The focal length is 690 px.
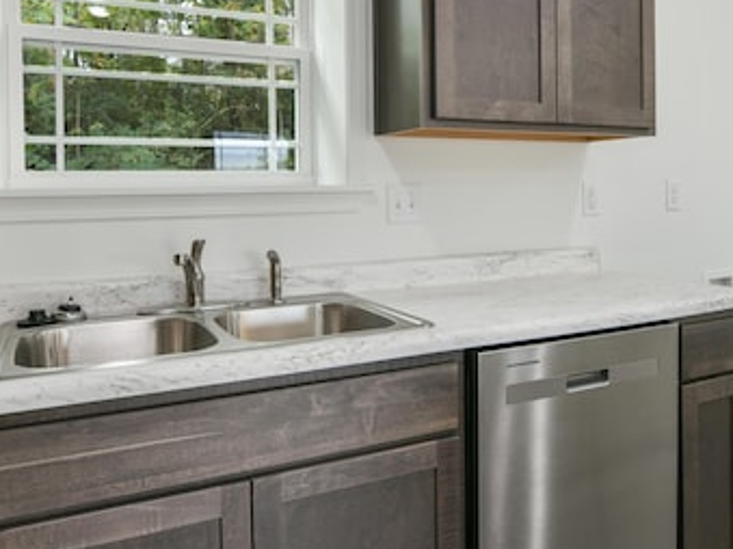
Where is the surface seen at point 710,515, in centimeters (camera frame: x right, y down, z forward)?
(100, 69, 200)

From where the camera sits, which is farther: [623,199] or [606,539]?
[623,199]

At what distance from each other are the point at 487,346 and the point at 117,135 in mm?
1278

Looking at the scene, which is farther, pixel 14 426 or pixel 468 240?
pixel 468 240

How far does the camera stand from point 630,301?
1895mm

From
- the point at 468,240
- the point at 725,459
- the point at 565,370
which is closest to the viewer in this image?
the point at 565,370

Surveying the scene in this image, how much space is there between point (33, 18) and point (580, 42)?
1627 millimetres

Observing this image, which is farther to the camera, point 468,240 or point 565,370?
point 468,240

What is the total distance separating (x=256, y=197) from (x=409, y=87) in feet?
1.82

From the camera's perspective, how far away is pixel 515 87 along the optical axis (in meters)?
1.99

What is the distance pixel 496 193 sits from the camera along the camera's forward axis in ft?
7.87

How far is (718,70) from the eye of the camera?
2.80 meters

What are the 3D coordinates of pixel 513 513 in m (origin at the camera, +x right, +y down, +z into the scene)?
(0.35, 0.56, 1.67)

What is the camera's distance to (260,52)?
2201mm

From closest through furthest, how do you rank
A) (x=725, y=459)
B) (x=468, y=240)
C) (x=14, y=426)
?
(x=14, y=426), (x=725, y=459), (x=468, y=240)

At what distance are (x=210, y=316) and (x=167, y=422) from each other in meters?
0.57

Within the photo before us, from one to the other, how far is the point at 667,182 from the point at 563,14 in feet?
3.44

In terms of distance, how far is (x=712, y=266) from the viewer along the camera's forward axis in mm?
2872

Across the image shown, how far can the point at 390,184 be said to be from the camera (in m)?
2.24

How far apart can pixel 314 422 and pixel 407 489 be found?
0.28 metres

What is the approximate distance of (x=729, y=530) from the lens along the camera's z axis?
2039 mm

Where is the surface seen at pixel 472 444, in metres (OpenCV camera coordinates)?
(0.25, 0.39, 1.63)

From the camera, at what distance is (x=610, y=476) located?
179 centimetres
